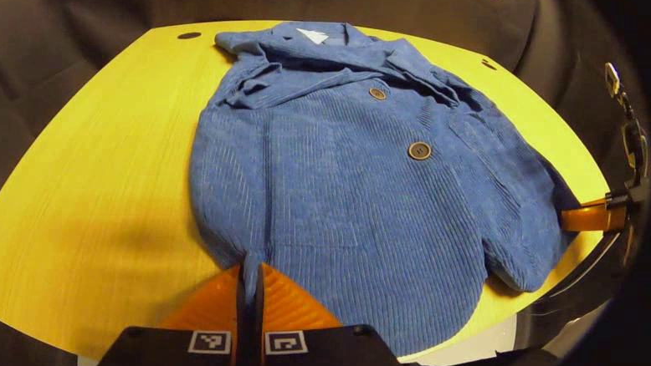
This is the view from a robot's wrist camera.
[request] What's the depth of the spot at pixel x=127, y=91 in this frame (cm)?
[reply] Approximately 28.0 centimeters
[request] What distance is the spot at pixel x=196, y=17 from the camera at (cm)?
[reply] Approximately 51.6 centimeters
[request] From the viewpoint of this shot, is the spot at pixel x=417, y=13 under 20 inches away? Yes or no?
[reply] No
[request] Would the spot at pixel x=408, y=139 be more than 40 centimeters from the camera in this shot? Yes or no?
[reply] No
